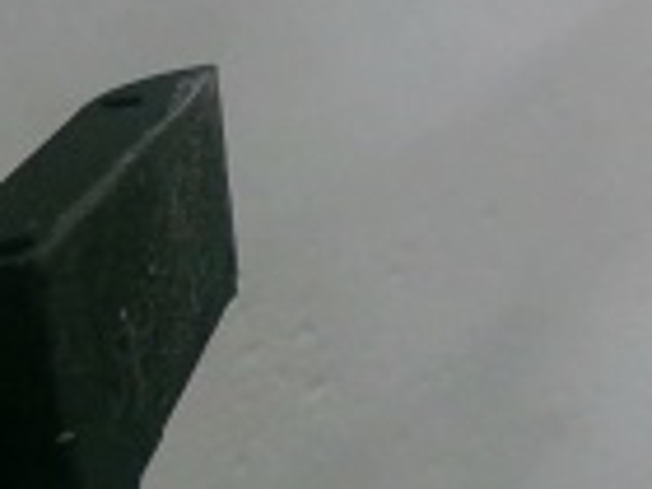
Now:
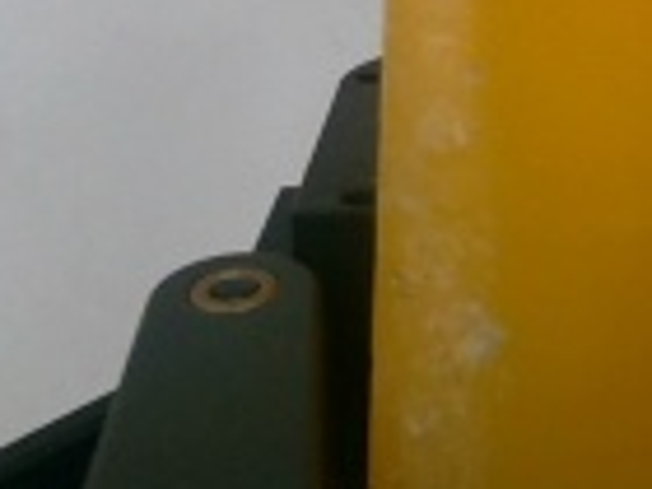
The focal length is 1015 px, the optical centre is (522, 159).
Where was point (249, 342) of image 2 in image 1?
on the gripper
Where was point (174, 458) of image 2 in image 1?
on the gripper
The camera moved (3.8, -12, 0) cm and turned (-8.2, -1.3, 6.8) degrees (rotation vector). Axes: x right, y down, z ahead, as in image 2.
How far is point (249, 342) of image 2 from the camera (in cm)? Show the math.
Same point in image 1: it moves with the camera, so can't triangulate
Depth: about 7.3 cm
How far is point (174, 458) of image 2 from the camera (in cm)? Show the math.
Same point in image 1: it moves with the camera, so can't triangulate
Depth: about 6.2 cm
